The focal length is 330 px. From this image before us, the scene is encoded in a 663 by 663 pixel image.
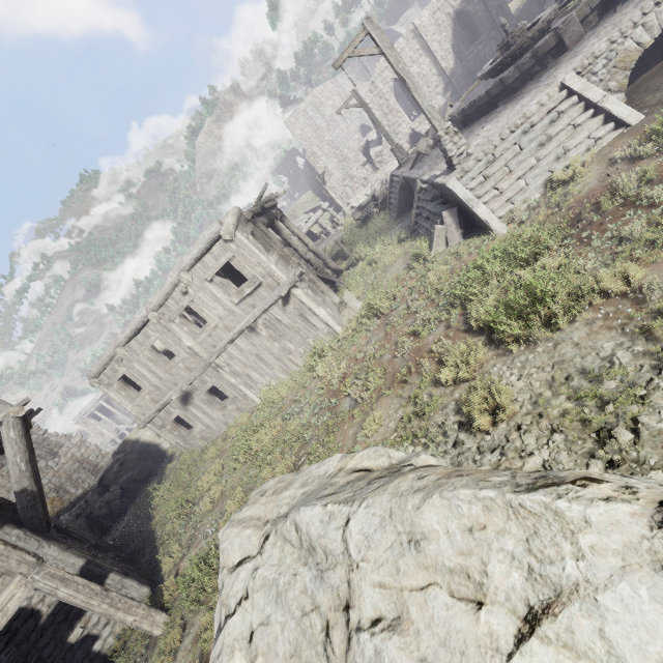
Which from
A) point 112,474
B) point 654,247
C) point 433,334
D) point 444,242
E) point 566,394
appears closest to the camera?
point 566,394

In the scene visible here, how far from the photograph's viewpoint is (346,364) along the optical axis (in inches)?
400

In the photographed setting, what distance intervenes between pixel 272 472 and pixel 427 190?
36.7 feet

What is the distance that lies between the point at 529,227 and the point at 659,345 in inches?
174

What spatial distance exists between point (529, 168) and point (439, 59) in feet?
93.1

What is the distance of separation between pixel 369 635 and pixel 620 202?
8082 millimetres

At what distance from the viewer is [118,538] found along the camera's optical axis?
46.6ft

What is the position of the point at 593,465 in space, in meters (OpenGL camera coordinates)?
(2.95, -1.51, -3.74)

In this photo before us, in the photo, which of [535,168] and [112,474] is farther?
[112,474]

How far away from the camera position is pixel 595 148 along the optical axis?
8375 mm

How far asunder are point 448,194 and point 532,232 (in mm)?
3933

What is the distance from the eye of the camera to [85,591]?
273 inches

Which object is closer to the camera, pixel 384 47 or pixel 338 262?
pixel 384 47

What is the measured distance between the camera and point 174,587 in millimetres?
8219

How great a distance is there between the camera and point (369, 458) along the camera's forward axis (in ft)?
12.7

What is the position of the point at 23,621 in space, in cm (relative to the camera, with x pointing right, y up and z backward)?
(-722, -678, -776)

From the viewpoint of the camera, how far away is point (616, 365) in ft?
13.9

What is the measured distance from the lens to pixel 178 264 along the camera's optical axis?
11.4 metres

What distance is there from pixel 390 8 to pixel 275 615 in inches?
3192

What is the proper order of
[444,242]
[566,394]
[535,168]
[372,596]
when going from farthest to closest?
[444,242]
[535,168]
[566,394]
[372,596]

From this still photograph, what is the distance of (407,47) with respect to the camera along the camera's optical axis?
29.2 m

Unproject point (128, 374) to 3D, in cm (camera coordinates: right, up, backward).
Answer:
(-822, -174, -1345)

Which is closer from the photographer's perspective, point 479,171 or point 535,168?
point 535,168
